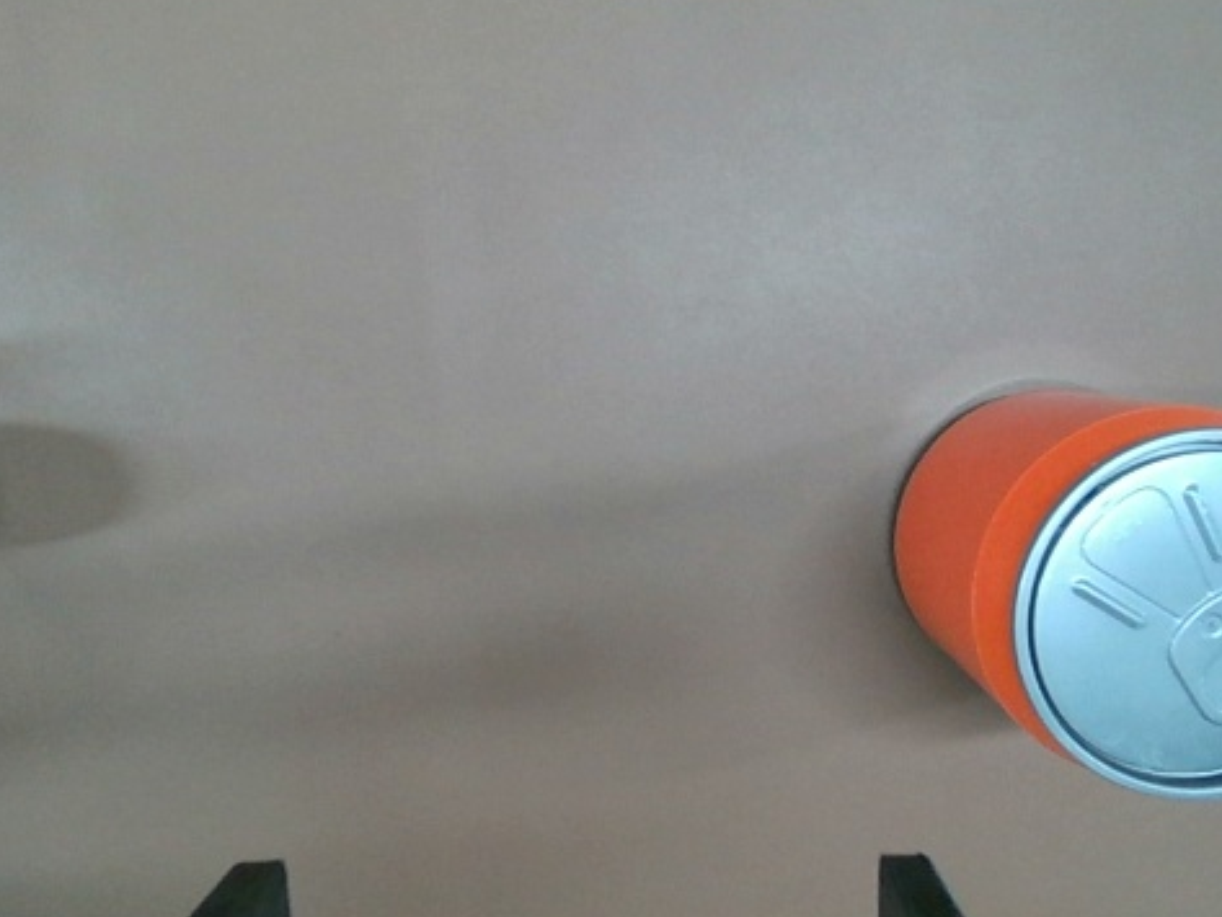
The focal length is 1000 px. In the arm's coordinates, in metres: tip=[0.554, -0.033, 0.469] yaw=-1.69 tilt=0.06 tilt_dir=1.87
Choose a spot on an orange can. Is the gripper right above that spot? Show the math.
Orange can: at (1163, 595)
Going straight down, the gripper lands at: (665, 499)
Gap right in the picture ≈ 0.220 m
Gap up in the picture ≈ -0.017 m
Picture right, in the arm's axes = (cos(yaw), sin(yaw)) = (cos(-1.69), sin(-1.69)) = (-0.119, -0.993)
Picture up, in the arm's axes = (-sin(yaw), cos(yaw)) = (0.993, -0.119)
Move = gap right × picture right + gap up × picture up = 0.220 × (-0.119, -0.993) + (-0.017) × (0.993, -0.119) = (-0.043, -0.216) m
New position = tip + move = (0.554, -0.033) + (-0.043, -0.216) = (0.511, -0.249) m
Distance to move = √((-0.043)² + (-0.216)²) = 0.220 m
Lined up (within 0.02 m)? 0.220 ≥ 0.02, so no
